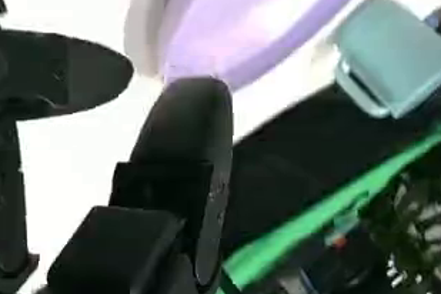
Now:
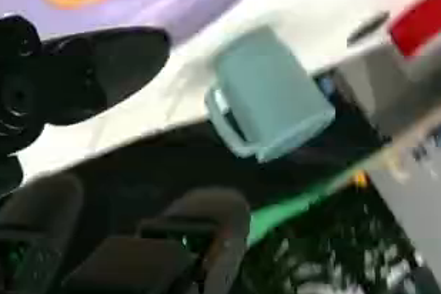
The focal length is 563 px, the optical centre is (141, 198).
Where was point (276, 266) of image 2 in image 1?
[396, 213]
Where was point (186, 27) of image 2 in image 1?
[320, 17]
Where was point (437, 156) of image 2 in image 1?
out of view
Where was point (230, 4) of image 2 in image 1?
out of view
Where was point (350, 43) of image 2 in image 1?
out of view
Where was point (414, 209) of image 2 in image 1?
out of view
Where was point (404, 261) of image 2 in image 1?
out of view
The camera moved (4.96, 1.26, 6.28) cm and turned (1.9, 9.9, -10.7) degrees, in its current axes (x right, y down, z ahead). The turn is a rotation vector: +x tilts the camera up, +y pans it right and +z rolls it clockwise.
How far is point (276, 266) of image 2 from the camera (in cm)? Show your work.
Same point in image 1: (396, 213)
Lens distortion: small
With the camera's turn undone = (396, 213) rotated by (-1.9, -9.9, 10.7) degrees = (279, 266)
Disparity in x = 279 - 276 = 3 px, too small to triangulate
Depth by eye ~ 442.3 cm
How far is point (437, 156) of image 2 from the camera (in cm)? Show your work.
Same point in image 1: out of view, so can't triangulate
Depth by eye ~ 250.0 cm
